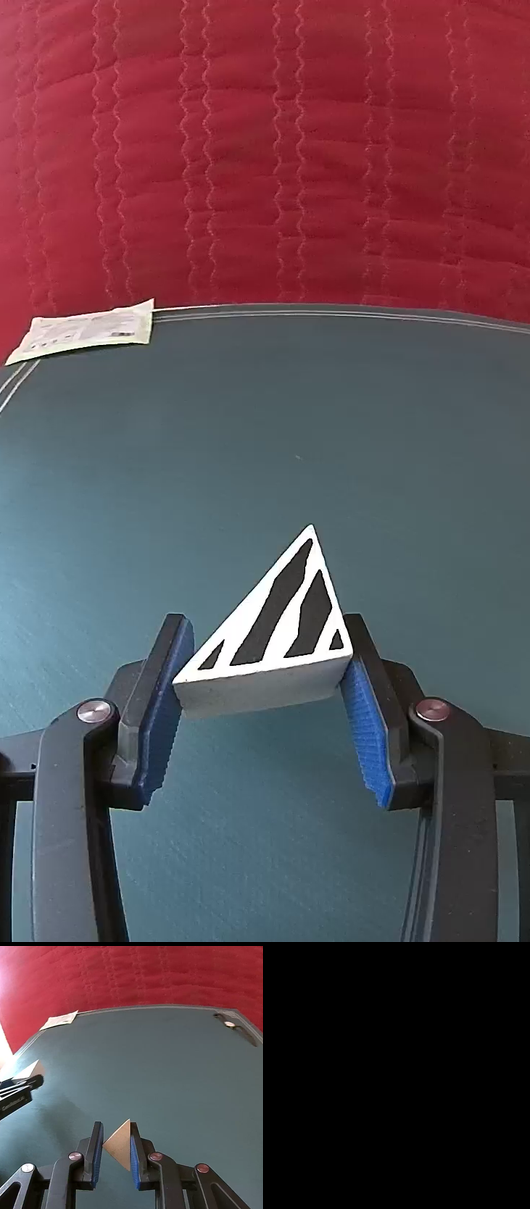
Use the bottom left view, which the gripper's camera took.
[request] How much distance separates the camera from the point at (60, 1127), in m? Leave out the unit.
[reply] 0.191
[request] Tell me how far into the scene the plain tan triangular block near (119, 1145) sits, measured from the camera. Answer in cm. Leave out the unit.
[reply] 10.7
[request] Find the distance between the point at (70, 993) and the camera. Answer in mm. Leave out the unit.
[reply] 541
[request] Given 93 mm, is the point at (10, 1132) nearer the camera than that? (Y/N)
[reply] N
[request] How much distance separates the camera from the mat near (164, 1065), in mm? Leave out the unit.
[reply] 265
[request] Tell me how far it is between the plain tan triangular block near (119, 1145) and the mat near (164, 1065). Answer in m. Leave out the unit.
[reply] 0.184
